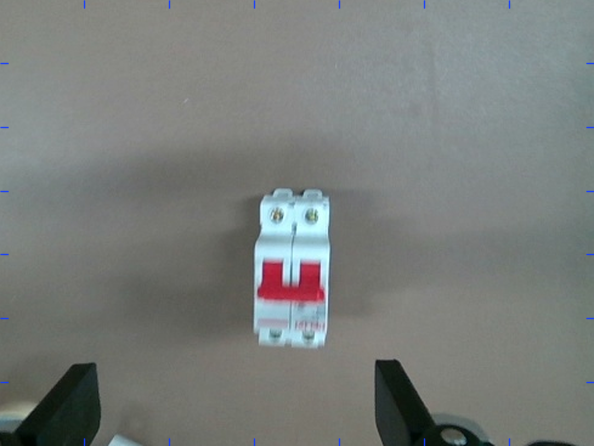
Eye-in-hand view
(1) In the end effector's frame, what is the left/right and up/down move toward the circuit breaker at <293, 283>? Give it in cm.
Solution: 2.3 to the right, 1.3 up
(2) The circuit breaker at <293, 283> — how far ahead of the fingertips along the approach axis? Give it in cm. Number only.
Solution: 6.1
